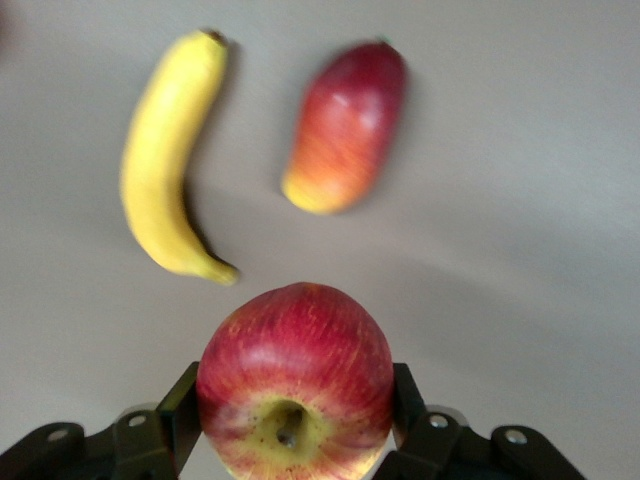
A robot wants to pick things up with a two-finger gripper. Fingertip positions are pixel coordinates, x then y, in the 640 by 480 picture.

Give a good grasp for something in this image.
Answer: [[132, 128], [203, 185]]

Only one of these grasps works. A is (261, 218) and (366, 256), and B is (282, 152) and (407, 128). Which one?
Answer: B

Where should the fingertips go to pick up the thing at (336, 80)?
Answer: [[286, 112], [404, 148]]

